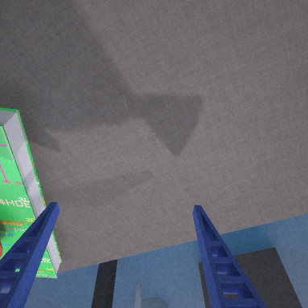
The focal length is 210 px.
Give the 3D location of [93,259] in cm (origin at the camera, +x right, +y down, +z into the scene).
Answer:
(-7.5, 13.0, 26.1)

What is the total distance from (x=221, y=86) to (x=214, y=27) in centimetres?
3.0

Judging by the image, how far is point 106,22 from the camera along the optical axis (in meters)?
0.100

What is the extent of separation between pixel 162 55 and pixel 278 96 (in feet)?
0.231

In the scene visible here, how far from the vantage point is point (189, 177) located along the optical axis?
168 mm

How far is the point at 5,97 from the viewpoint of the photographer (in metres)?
0.122

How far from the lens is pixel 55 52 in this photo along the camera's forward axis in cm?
10.7

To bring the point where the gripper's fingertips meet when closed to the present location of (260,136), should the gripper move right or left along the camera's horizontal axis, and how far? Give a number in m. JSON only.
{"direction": "right", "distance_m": 0.085}

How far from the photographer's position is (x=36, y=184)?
168 mm

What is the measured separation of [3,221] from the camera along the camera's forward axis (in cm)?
17.2

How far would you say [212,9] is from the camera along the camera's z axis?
98 millimetres

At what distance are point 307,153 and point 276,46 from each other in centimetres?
8.2

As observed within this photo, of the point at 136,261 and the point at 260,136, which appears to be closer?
the point at 260,136

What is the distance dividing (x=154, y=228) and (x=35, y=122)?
0.478 ft

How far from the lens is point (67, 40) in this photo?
0.341 ft

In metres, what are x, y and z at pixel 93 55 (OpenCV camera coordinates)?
(-0.031, -0.050, 0.109)

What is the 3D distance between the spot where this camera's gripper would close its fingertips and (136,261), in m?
2.406

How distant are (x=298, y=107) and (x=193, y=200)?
3.98 inches

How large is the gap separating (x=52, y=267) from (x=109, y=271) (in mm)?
2011

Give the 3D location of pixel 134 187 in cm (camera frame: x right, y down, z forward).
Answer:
(-1.6, 2.7, 17.5)

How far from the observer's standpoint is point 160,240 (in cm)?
23.0
